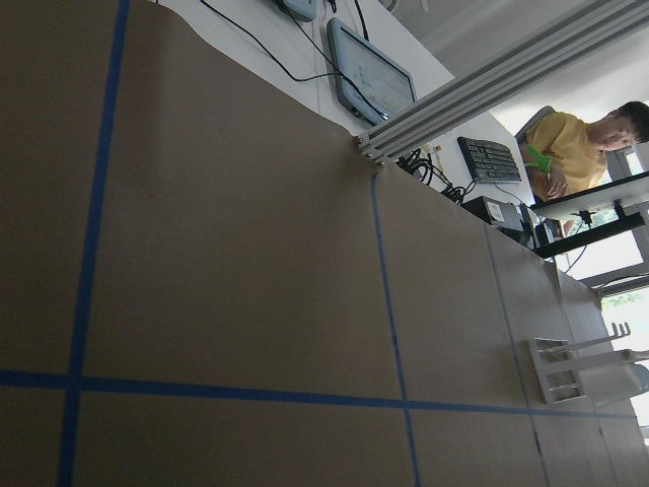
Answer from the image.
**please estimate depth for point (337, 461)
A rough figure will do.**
About 49 centimetres.

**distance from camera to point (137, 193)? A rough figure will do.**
I'd estimate 42 centimetres.

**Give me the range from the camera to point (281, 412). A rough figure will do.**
46 centimetres from the camera.

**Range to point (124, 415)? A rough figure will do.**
35 centimetres, roughly.

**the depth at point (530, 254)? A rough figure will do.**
I'd say 120 centimetres.

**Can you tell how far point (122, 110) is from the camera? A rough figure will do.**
44 centimetres from the camera.

